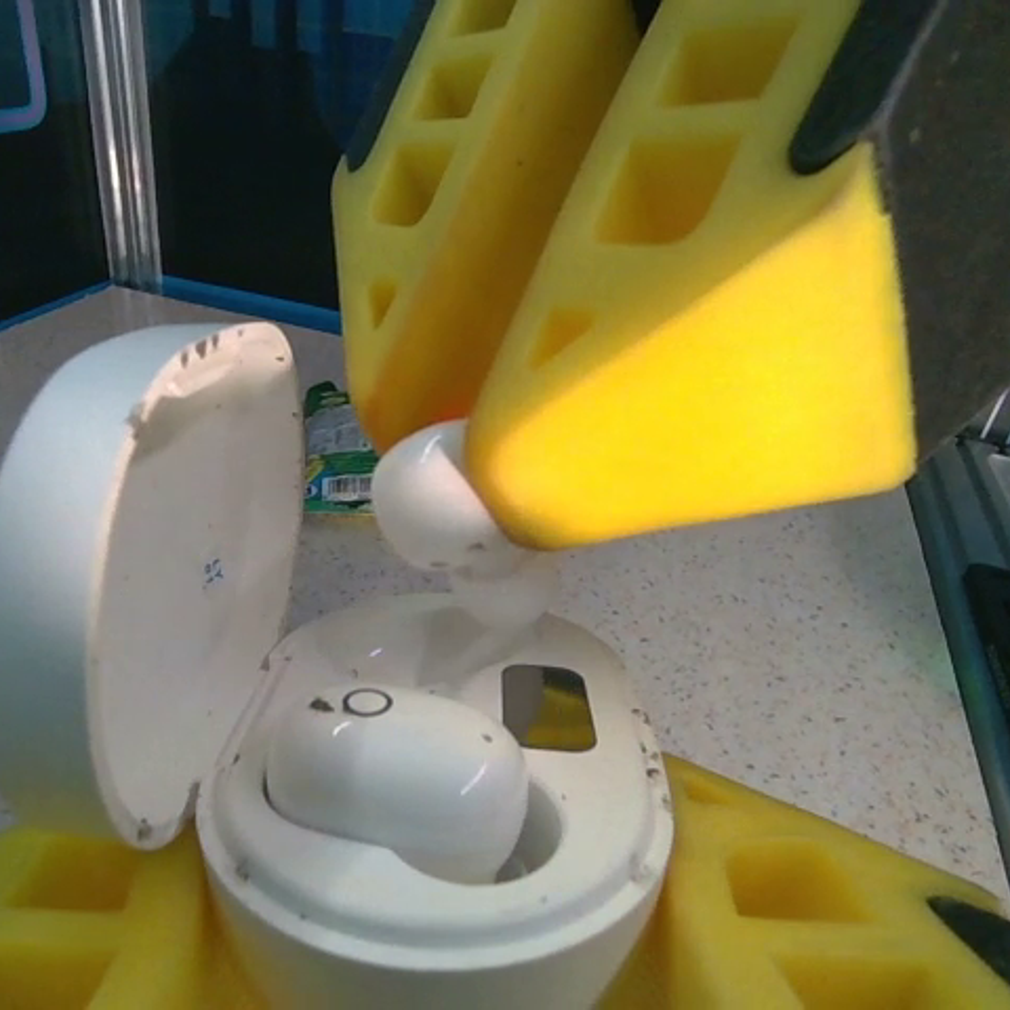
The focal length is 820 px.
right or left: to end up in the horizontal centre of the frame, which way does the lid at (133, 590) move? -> right
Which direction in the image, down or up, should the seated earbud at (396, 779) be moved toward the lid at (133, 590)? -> up
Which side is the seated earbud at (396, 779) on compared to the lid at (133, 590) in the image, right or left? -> right
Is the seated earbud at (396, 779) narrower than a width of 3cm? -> yep
